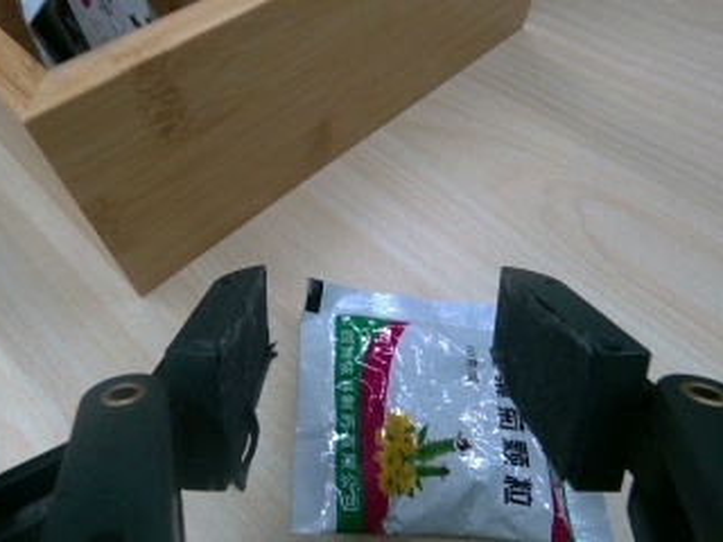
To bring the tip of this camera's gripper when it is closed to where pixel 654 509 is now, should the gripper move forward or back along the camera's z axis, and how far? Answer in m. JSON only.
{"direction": "back", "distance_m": 0.048}

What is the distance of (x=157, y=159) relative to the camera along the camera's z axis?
131 mm

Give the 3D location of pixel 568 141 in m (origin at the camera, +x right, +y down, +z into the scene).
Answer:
(0.087, -0.055, 0.210)

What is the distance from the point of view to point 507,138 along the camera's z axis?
20.9cm

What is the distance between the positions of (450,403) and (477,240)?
0.070 m

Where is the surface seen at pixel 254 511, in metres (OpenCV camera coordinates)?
(-0.028, 0.064, 0.128)

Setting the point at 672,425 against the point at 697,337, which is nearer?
the point at 672,425

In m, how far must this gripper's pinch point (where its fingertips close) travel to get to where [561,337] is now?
0.044

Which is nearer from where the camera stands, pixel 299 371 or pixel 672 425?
pixel 672 425

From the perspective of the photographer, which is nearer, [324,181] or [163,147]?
[163,147]

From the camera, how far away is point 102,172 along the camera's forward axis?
0.121 meters

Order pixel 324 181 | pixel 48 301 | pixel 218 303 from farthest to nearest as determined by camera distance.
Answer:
pixel 324 181 > pixel 48 301 > pixel 218 303

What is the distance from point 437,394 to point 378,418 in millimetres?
17

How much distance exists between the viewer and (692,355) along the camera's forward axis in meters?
0.158

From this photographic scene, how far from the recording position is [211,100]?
133mm

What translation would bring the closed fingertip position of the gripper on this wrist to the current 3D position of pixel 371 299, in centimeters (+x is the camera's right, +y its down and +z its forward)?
(-0.1, 0.0, 3.6)

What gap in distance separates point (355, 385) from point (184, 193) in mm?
77

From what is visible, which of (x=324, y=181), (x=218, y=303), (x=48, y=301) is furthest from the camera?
(x=324, y=181)

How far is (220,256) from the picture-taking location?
0.171m

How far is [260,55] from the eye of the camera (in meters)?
0.137

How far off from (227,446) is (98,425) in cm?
1.9

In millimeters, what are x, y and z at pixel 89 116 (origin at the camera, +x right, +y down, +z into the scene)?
(-63, -36, 109)

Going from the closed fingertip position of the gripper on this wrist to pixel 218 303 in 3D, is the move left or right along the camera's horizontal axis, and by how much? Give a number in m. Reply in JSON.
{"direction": "left", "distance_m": 0.028}

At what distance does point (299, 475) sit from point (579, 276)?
0.376 feet

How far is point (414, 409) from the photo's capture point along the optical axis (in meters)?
0.129

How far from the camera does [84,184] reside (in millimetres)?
119

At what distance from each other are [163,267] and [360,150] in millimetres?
92
